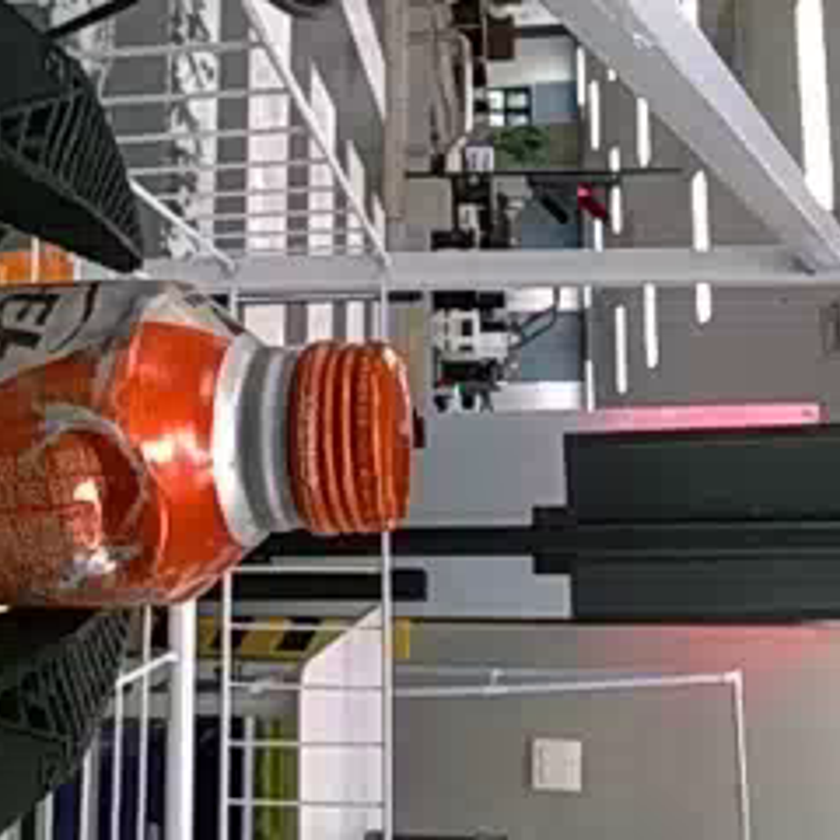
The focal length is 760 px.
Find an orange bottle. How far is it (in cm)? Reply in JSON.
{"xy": [64, 442], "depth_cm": 12.4}
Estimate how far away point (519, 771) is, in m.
1.901
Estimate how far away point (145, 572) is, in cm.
13.3
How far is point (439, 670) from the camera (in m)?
1.938
